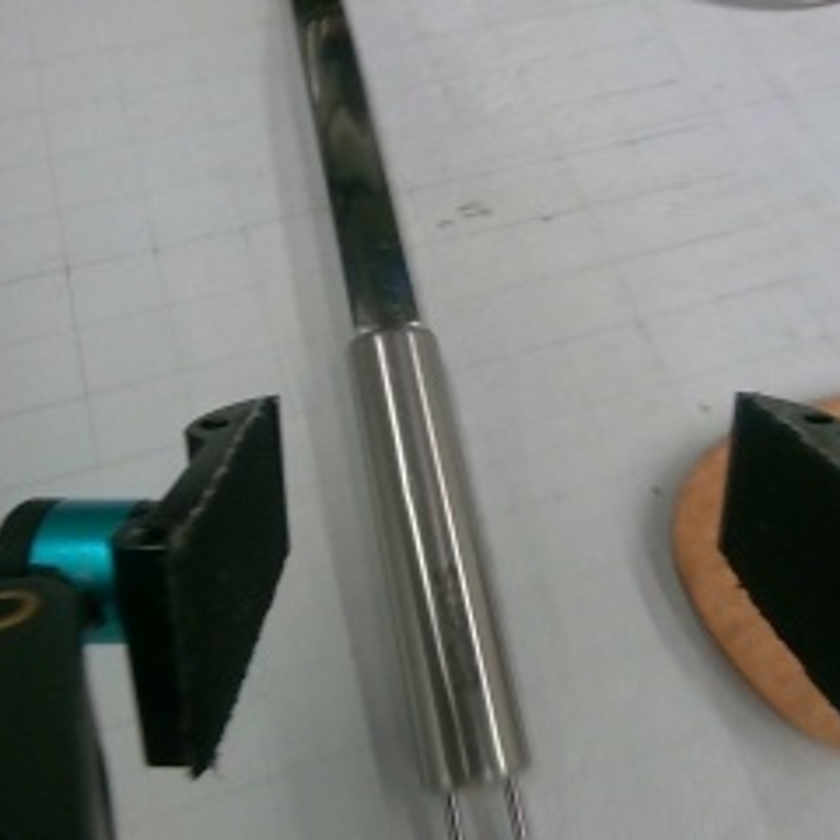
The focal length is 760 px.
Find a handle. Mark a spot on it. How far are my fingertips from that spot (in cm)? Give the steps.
Where the fingertips would meet: at (487, 463), depth ≈ 11.2 cm
Handle: at (470, 736), depth ≈ 14.9 cm
Forward = object depth - fingertip depth = 14.9 - 11.2 = 3.7 cm
Right of the fingertips ≈ 0.0 cm
Down from the fingertips ≈ 5.6 cm
Straight-line distance = sqrt(forward^2 + right^2 + down^2) = sqrt(3.7^2 + 0.0^2 + 5.6^2) = 6.7 cm
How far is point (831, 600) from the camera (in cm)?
8.5
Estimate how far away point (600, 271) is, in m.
0.211
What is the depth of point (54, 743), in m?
0.052
